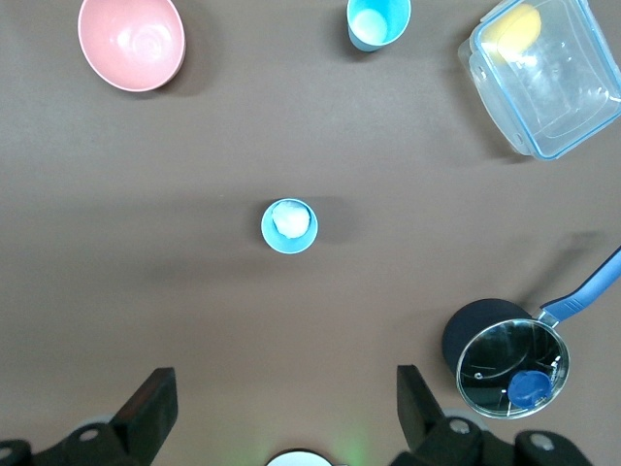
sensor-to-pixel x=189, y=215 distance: 589 millimetres
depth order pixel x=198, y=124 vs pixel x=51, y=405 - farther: pixel x=51, y=405
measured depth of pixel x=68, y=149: 564 millimetres
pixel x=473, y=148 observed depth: 560 millimetres
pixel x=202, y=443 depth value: 695 millimetres
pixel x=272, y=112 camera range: 550 millimetres
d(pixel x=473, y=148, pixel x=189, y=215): 445 millimetres
